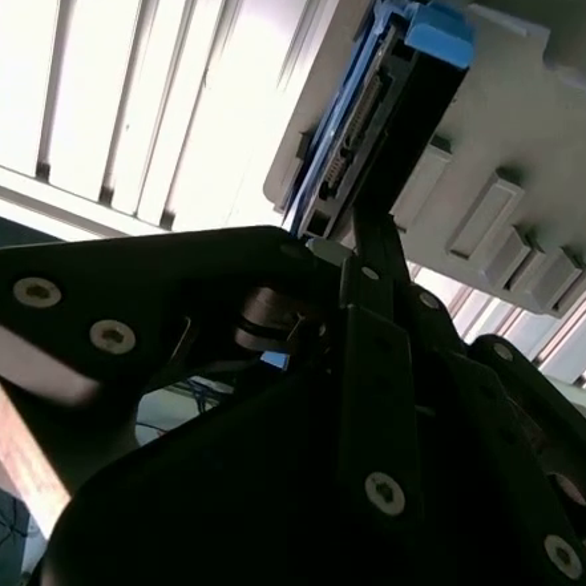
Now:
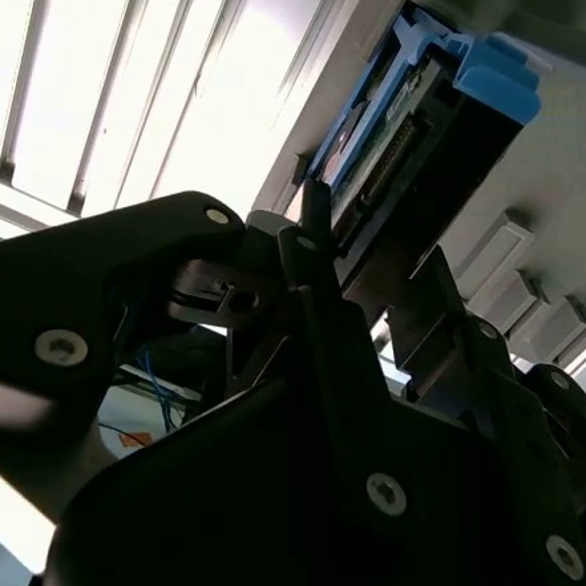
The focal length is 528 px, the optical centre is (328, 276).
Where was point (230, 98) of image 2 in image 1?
[236, 88]
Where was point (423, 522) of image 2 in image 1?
on the gripper
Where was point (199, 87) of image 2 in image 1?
[208, 80]
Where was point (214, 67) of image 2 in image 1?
[220, 60]
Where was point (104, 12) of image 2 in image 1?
[119, 20]
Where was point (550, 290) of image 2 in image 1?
[545, 242]
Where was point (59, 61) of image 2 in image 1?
[83, 68]
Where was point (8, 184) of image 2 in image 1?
[46, 182]
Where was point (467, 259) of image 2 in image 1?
[465, 218]
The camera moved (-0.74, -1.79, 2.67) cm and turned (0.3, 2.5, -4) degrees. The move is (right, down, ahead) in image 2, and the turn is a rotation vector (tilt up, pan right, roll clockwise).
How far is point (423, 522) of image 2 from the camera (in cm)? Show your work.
Match in image 1: it moves with the camera, so can't triangulate
Depth by eye ~ 6.6 cm
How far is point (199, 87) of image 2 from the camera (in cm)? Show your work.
Match in image 1: (208, 80)
Lens distortion: small
Corrected for the turn = (208, 80) rotated by (-0.3, -2.5, 4) degrees = (198, 72)
Parallax in y = 72 - 87 = -15 px
Pixels from centre = 72 - 276 = -204 px
Depth = (focal length * move down - pixels from centre * move ahead) / parallax = (528 * (-1.79) - (-204) * 2.67) / (-15) = (-945.12 - (-544.68)) / (-15) = -400.44 / (-15) = 26.7 cm
